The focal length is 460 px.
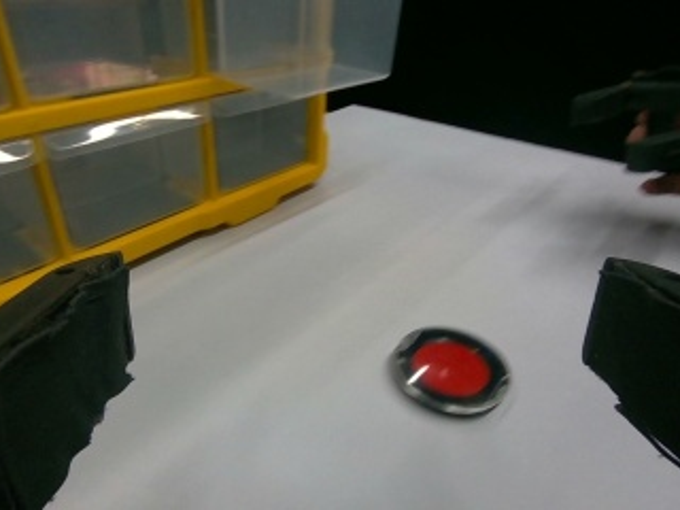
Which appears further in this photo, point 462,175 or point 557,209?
point 462,175

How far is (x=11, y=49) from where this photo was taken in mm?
222

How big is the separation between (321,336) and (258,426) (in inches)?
2.86

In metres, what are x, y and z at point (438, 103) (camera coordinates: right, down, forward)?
(0.174, -0.270, 0.828)

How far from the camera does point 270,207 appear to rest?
41.2 cm

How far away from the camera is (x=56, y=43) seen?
238 mm

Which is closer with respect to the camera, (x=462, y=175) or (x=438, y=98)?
(x=462, y=175)

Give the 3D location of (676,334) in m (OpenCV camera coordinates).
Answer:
(0.053, 0.013, 0.075)

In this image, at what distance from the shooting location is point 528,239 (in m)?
0.401

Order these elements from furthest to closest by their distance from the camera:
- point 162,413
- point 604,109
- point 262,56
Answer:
1. point 604,109
2. point 262,56
3. point 162,413

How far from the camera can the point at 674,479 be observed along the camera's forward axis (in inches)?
8.51

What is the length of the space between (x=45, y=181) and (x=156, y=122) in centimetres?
7.6

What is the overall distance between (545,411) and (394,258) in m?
0.154

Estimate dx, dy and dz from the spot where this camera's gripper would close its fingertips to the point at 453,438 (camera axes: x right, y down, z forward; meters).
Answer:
(0.050, 0.081, 0.110)

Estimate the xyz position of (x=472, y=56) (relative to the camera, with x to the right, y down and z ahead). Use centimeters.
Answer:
(21.9, -33.0, 77.4)

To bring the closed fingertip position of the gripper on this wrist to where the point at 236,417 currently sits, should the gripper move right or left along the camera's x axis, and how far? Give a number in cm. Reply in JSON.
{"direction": "left", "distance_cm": 5.4}

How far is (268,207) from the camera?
1.346 ft

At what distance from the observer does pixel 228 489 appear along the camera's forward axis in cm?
19.1

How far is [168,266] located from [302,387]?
14.8 cm

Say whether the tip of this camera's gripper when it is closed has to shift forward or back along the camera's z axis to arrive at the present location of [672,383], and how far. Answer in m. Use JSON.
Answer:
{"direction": "back", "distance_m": 0.037}

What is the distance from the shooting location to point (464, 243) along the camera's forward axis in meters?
0.386

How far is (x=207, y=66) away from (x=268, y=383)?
0.717ft

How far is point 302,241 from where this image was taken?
1.220 ft

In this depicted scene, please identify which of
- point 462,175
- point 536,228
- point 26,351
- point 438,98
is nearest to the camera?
point 26,351

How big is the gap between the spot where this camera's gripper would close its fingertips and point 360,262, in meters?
0.239

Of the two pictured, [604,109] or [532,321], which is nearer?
[532,321]

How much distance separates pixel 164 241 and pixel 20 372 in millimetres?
290
